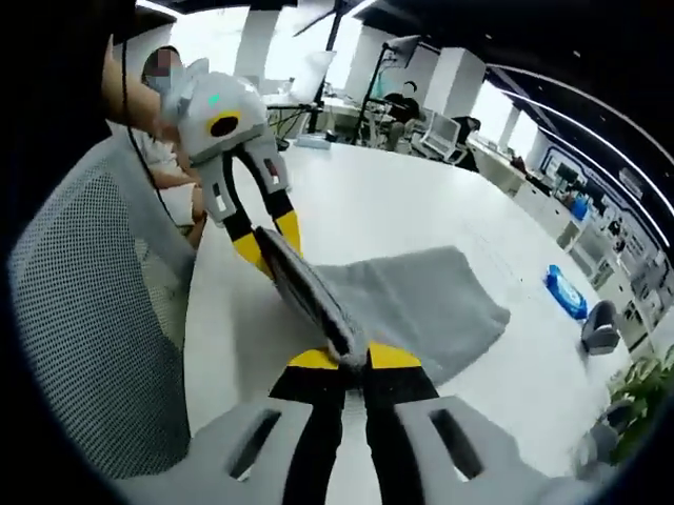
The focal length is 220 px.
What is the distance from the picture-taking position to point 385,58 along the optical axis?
57.59 inches

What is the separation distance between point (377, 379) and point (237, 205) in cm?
17.9

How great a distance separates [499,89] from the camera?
3.597 m

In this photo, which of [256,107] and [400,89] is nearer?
[256,107]

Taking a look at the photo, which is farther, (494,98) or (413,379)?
(494,98)

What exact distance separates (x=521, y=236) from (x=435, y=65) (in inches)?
198.64

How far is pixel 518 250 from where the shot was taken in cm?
47.6

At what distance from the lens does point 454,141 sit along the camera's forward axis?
2305 millimetres

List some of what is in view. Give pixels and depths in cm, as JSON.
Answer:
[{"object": "table", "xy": [400, 204], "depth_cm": 48.4}]

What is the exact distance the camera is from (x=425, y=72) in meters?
3.525

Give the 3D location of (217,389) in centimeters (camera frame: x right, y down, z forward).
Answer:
(-12.2, 13.4, 14.6)

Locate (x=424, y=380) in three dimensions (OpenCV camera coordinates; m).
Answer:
(0.028, 0.050, 0.067)

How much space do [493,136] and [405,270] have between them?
20.606 feet

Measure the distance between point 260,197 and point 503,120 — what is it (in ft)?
21.568

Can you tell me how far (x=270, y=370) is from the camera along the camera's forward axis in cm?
17.6

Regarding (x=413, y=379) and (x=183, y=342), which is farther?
(x=183, y=342)

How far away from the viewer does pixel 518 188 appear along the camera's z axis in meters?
2.320

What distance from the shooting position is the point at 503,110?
397.7 cm
